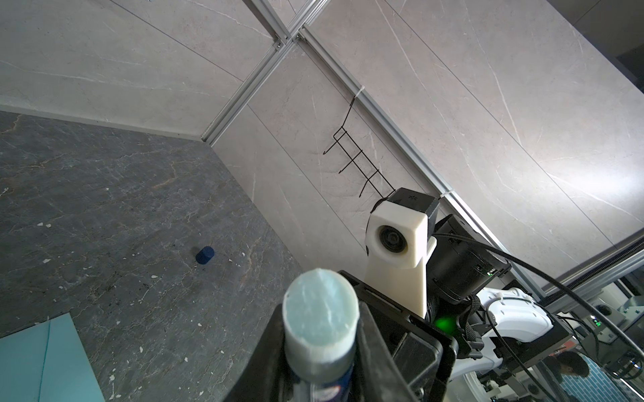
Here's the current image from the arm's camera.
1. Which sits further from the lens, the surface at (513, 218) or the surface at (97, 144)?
The surface at (513, 218)
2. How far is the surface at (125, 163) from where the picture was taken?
Approximately 469mm
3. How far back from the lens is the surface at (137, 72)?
Approximately 489mm
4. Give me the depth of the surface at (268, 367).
Approximately 67mm
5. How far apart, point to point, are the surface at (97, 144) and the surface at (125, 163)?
Approximately 53mm
